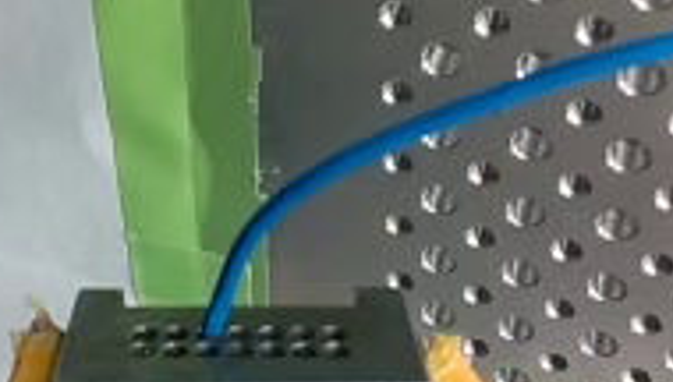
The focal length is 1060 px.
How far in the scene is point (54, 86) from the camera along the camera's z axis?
0.923ft

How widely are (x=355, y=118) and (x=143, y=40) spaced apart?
0.056 metres

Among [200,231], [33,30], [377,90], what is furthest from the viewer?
[200,231]

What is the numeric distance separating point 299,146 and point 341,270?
0.042 m

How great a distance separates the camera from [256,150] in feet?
0.892

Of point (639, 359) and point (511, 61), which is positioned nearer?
point (511, 61)

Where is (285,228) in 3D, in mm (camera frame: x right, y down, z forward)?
(-14, 10, 286)

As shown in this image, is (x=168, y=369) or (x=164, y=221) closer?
(x=168, y=369)

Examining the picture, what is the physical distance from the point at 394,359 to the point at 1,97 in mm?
205

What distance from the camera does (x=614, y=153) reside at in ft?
0.798

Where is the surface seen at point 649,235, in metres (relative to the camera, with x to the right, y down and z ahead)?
(0.071, 0.010, 0.253)

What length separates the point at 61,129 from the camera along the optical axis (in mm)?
291

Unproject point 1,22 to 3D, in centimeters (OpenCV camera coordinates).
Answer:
(-8.8, -4.4, 27.4)

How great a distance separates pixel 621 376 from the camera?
285mm

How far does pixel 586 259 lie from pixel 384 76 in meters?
0.067

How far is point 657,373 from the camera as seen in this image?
281 mm

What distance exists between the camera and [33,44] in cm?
27.4

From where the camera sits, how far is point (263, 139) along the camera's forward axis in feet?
0.881

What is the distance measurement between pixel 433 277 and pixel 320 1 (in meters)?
0.083

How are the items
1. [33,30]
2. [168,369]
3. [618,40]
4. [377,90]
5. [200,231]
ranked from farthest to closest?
[200,231] > [33,30] > [377,90] > [618,40] > [168,369]

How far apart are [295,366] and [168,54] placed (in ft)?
0.507

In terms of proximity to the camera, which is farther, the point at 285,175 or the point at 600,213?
the point at 285,175

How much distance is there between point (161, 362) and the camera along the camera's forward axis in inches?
4.76
